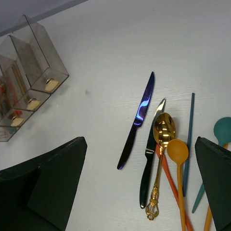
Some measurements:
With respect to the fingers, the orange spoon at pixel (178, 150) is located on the right.
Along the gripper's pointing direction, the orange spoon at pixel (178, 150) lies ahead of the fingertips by 0.092 m.
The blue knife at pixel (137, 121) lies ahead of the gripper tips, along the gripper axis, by 0.165 m.
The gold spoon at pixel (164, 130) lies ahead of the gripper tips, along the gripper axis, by 0.119 m.
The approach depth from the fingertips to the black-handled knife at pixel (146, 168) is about 0.081 m.
